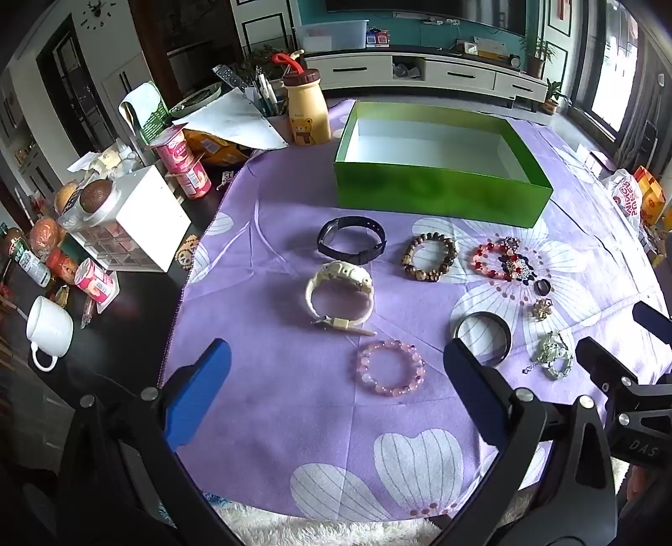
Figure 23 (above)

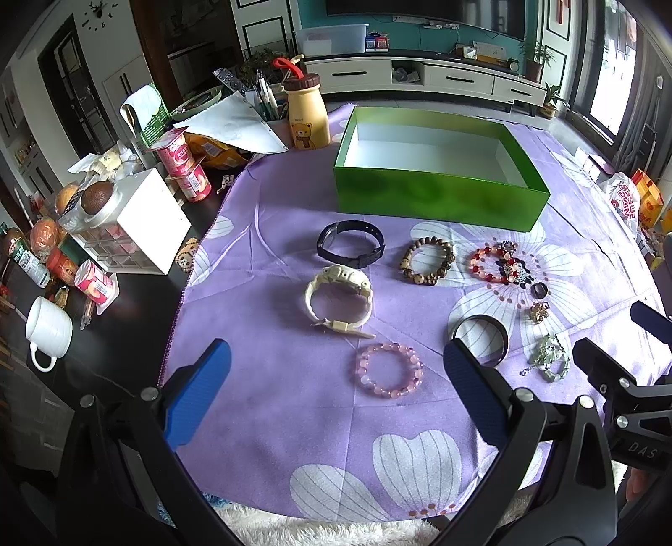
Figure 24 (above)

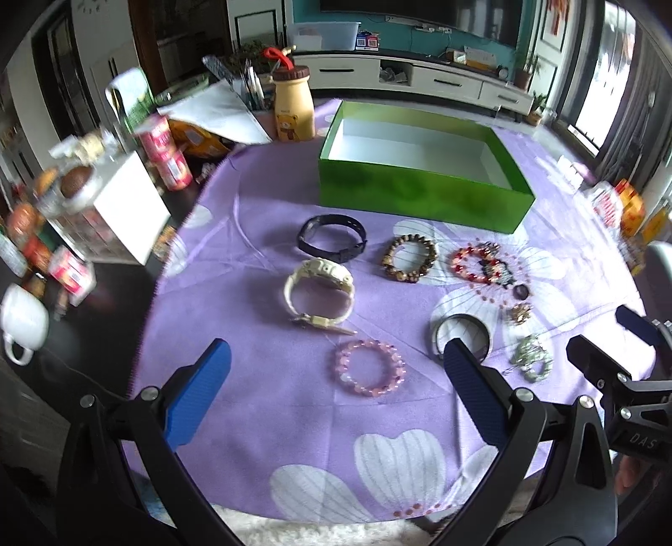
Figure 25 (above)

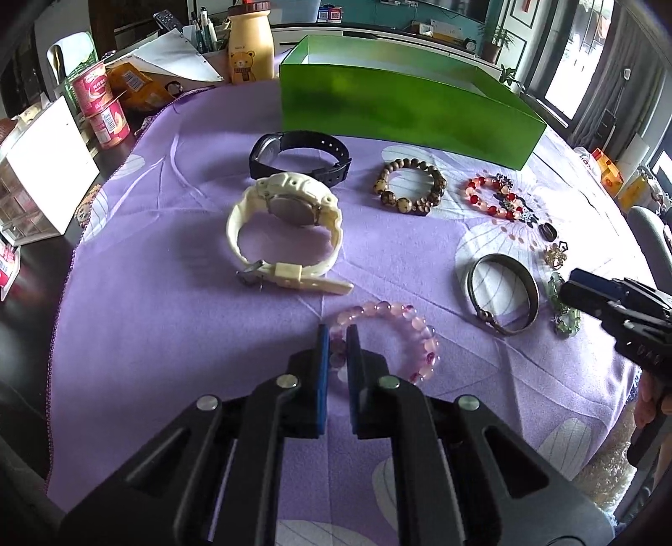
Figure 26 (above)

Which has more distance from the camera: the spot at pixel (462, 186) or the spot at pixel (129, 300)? Looks like the spot at pixel (462, 186).
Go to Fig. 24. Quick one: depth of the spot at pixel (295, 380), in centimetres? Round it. About 22 centimeters from the camera.
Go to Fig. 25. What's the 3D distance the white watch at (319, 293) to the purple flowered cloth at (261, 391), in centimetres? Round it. Straight line: 11 centimeters.
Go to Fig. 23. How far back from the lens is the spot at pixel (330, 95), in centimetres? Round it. Around 162 centimeters.
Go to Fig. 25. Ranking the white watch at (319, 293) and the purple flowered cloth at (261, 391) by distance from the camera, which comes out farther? The white watch is deeper.
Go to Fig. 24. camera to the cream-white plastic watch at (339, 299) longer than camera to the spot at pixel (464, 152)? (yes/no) No
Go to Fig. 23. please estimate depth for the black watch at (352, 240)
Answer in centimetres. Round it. I'd estimate 30 centimeters.
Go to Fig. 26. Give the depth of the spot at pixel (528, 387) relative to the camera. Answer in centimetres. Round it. Depth: 12 centimeters.
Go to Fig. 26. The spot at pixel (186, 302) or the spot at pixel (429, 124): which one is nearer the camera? It's the spot at pixel (186, 302).
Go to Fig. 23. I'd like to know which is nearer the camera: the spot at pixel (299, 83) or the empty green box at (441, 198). The empty green box at (441, 198) is in front.
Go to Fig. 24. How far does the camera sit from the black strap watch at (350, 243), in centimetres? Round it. It's about 30 centimeters away.
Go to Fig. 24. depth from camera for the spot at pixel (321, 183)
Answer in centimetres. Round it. Roughly 38 centimeters from the viewpoint.
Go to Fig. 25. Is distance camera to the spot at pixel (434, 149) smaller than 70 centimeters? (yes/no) Yes
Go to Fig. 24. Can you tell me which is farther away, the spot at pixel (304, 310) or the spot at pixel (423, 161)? The spot at pixel (423, 161) sits farther back.
